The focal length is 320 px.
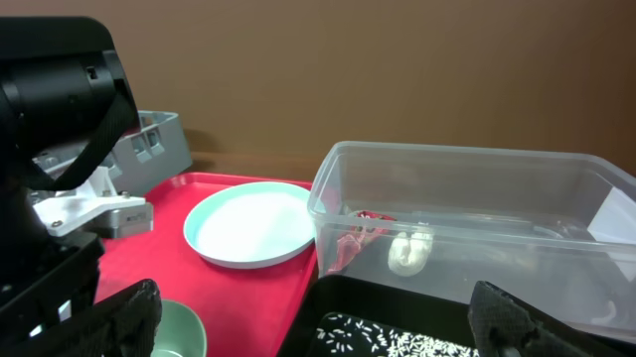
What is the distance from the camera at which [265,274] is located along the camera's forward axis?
1.181 feet

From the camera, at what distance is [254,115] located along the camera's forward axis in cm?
63.9

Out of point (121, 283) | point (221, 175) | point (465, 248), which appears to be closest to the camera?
point (465, 248)

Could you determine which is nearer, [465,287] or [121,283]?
[465,287]

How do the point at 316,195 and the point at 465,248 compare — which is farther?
the point at 316,195

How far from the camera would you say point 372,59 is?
542mm

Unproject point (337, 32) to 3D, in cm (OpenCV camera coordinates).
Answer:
(3.7, -24.2, 53.5)

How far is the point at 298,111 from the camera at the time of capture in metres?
0.614

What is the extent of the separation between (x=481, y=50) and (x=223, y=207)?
46.4cm

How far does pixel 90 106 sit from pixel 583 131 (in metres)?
0.654

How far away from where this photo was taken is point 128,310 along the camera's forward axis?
0.079 metres

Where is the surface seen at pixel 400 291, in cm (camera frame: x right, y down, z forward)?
(7.5, 9.9, 28.1)

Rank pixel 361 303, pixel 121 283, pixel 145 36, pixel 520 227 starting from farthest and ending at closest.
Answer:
pixel 145 36, pixel 520 227, pixel 121 283, pixel 361 303

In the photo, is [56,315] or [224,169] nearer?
[56,315]

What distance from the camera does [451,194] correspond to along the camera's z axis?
0.432m

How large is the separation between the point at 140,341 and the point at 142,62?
0.691 metres

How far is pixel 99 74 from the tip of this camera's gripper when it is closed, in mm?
161

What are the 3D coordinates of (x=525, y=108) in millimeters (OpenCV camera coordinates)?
(342, -112, 520)

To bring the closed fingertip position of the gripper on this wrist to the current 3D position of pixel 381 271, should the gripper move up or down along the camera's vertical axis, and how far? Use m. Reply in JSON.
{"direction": "down", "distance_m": 0.051}

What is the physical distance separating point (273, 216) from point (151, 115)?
0.355 m

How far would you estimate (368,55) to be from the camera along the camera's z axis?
540 millimetres

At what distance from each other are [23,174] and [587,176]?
1.658ft

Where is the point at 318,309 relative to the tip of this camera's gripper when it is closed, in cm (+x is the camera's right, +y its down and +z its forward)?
(0.4, 8.9, 20.5)

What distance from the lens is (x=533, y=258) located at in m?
0.255

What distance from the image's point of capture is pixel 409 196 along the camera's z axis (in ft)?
1.459

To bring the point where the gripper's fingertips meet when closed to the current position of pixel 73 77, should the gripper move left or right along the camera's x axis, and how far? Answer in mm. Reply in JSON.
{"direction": "left", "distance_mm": 121}
